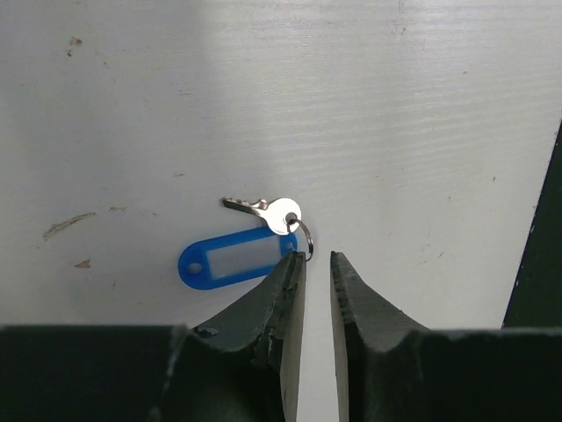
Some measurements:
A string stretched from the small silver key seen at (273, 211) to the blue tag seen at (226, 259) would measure 2.8 cm.
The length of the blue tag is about 4.9 cm.
